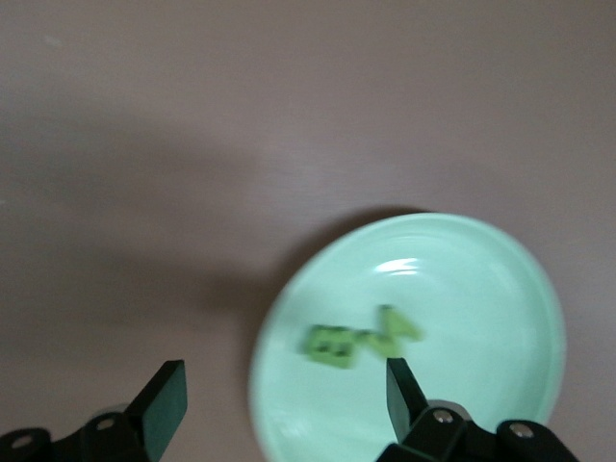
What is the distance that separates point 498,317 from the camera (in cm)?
24.8

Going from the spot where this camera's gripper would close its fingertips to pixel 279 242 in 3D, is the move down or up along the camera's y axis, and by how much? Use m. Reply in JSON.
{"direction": "up", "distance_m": 0.054}

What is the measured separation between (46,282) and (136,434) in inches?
5.15

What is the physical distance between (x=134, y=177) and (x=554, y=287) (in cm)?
28.5

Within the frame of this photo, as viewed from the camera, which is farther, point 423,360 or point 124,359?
point 423,360

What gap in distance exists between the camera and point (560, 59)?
24.1cm

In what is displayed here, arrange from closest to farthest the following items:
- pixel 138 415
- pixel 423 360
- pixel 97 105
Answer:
pixel 138 415
pixel 97 105
pixel 423 360

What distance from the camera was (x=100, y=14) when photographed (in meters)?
0.187

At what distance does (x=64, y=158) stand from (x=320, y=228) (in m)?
0.143

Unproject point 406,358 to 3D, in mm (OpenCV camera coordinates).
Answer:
(63, 82, 243)

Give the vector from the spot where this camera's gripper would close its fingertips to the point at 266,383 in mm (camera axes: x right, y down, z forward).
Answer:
(-14, 26, 47)

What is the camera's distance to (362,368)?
237 mm

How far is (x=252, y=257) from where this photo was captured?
218 mm

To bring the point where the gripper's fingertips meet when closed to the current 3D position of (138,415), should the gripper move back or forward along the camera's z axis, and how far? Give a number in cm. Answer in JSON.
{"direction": "back", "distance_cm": 5.0}

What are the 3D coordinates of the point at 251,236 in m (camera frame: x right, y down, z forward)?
(-0.034, 0.002, 0.217)

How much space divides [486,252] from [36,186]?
0.258m

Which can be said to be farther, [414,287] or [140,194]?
[414,287]

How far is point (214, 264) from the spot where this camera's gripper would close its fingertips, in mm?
79

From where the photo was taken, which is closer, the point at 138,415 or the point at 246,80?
the point at 138,415

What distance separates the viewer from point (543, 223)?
25.4 cm

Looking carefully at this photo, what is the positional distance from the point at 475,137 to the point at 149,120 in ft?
0.641

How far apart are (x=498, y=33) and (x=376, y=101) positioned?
9.1 centimetres

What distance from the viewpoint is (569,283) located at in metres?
0.265

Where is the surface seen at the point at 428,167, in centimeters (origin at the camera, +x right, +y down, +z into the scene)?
(7.4, -4.0, 23.3)

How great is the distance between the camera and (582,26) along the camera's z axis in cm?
24.1

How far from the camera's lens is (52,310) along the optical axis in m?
0.201

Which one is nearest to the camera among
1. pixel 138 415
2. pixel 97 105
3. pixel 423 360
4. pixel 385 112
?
pixel 138 415
